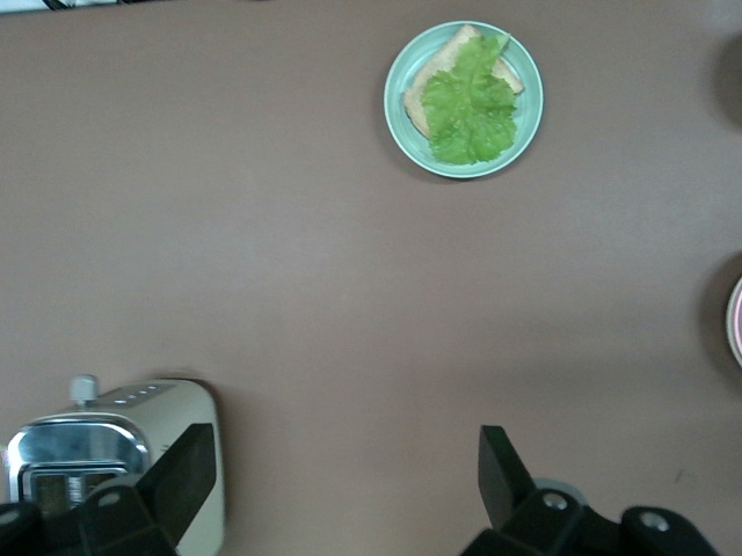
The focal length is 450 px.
find the forward offset of the toaster at (116, 441) from the fingertips along the approach axis
Report lengths in mm. -> 261
Which way to the toaster at (116, 441) from the tool tip, left or right? -> left
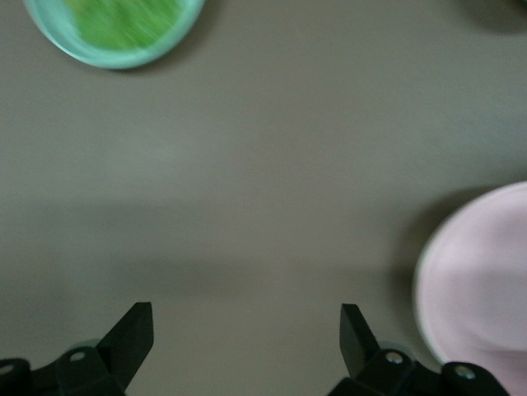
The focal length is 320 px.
find the forward offset of the pink plate at (482, 285) from the fingertips along the approach axis
Report lengths in mm. -> 131
Which way to the pink plate at (482, 285) from the tool tip, left or right? -> right
